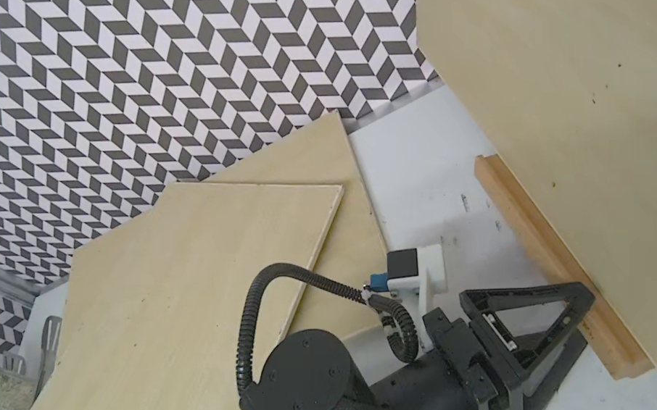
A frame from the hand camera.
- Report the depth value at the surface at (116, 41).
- Approximately 53.1 cm.
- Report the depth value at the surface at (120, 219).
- Approximately 74.3 cm.
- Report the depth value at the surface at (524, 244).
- Approximately 43.1 cm.
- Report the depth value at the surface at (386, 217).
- Approximately 52.5 cm.
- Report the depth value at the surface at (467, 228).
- Approximately 47.3 cm.
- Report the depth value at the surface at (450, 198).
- Approximately 49.6 cm.
